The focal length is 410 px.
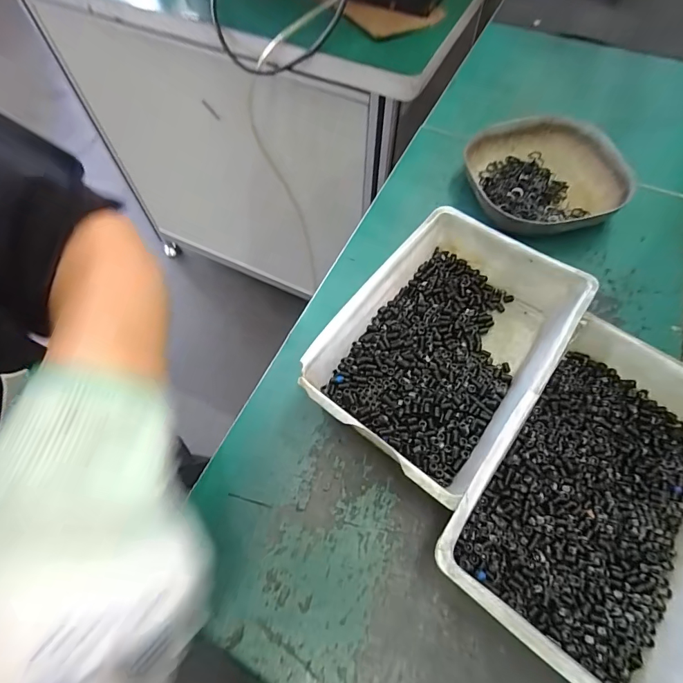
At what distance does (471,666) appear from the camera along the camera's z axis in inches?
9.53

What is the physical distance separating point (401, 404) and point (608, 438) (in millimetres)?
145

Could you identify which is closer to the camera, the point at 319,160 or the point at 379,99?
the point at 379,99

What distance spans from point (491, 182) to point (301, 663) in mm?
438

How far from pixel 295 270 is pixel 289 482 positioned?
799 millimetres

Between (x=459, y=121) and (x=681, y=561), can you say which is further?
(x=459, y=121)

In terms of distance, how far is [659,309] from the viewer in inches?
13.86

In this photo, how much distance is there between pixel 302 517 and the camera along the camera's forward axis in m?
0.283

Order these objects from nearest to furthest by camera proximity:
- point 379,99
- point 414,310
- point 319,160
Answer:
1. point 414,310
2. point 379,99
3. point 319,160

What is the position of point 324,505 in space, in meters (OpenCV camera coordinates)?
(-0.012, 0.115, 0.286)

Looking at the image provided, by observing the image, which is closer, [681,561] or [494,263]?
[681,561]

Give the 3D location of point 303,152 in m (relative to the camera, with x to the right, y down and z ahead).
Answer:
(-0.066, -0.324, 0.699)

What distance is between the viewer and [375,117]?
598 mm

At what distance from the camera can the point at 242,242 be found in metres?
1.051

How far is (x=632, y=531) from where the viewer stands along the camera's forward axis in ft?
0.859

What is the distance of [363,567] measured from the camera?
10.51 inches

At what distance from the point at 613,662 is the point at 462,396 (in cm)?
16.9

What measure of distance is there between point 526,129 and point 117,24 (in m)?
0.658

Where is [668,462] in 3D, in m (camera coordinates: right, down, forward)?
(0.228, 0.084, 0.285)

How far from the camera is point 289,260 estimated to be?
999 millimetres

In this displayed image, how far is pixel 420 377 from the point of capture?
1.008 ft

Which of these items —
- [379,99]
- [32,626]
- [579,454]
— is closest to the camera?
[32,626]

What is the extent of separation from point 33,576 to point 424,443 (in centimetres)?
22.2
